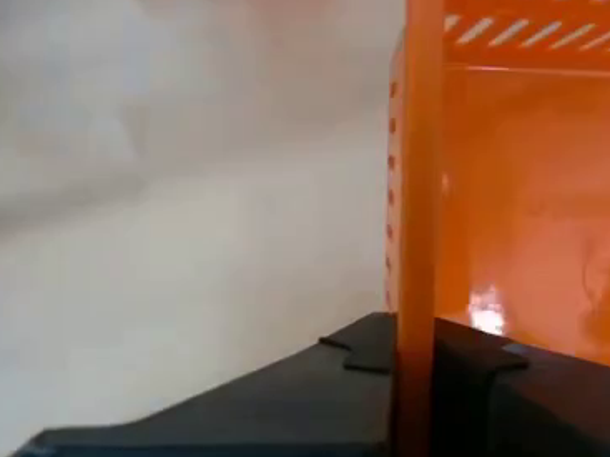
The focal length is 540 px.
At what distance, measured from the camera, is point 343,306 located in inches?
10.02

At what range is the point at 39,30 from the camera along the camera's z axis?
259 millimetres

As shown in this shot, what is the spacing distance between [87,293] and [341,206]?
12.2 cm

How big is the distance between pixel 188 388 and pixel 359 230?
108 mm

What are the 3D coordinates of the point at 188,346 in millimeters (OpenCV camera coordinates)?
(-51, 52, 238)

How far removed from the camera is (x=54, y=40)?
25.9 cm

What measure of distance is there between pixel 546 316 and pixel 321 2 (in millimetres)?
202

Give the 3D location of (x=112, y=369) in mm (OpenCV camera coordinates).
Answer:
(-81, 60, 231)

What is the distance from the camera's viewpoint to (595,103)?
6.97 inches

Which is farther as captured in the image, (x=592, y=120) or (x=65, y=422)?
(x=65, y=422)

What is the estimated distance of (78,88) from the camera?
25.6cm

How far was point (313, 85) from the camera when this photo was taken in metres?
0.278

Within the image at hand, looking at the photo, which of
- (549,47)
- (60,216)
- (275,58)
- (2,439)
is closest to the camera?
(549,47)

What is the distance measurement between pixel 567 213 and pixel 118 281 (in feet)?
0.601

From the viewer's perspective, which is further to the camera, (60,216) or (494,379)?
(60,216)

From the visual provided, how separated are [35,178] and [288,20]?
0.145 metres

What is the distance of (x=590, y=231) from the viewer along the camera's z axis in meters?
0.178

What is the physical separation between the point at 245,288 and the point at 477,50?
0.142 metres

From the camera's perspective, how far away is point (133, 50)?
10.42 inches

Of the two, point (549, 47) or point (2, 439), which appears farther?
point (2, 439)

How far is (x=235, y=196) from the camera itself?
25.7 cm

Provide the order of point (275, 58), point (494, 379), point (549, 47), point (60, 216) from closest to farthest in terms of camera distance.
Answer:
point (494, 379) < point (549, 47) < point (60, 216) < point (275, 58)

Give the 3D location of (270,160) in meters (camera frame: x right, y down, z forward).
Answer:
(-0.016, -0.033, 0.265)
